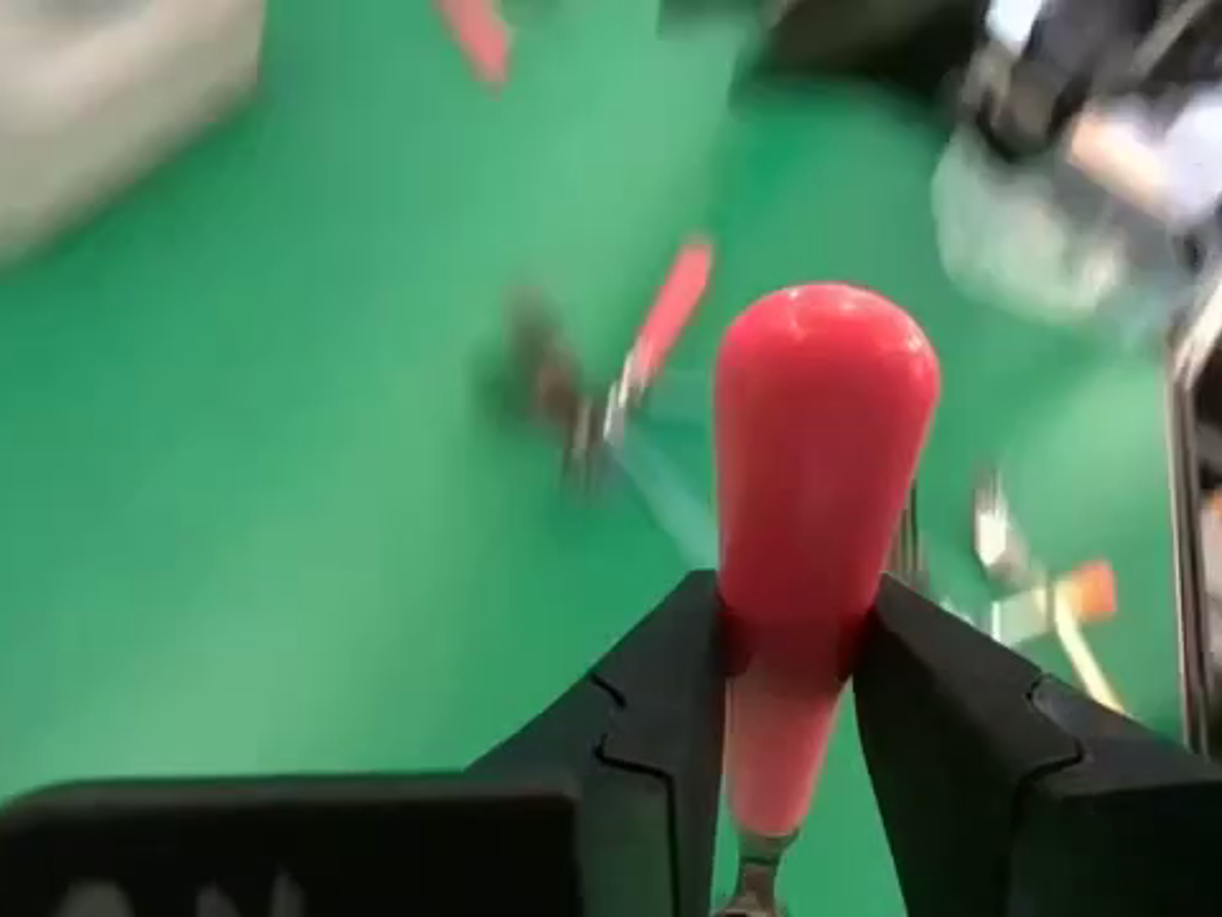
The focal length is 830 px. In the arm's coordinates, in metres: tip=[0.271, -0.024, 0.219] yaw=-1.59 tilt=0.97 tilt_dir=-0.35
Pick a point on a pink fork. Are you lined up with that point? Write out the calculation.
Pink fork: pixel (808, 485)
Going straight down, the gripper lands at: (472, 826)
Offset right in the image: about -0.017 m (measured parallel to the ground, though from here the point appears right of the landing spot)
Offset up in the image: about -0.001 m
Image right, in the arm's axes = (cos(yaw), sin(yaw)) = (cos(-1.59), sin(-1.59)) = (-0.019, -1.000)
Image up, in the arm's axes = (-sin(yaw), cos(yaw)) = (1.000, -0.019)
Move = offset right * image right + offset up * image up = -0.017 * (-0.019, -1.000) + (-0.001) * (1.000, -0.019) = (-0.001, 0.017) m
New position = tip + move = (0.271, -0.024) + (-0.001, 0.017) = (0.270, -0.007) m
Length of the move = sqrt((-0.001)^2 + 0.017^2) = 0.017 m
Lined up (within 0.02 m)? 0.017 < 0.02, so yes
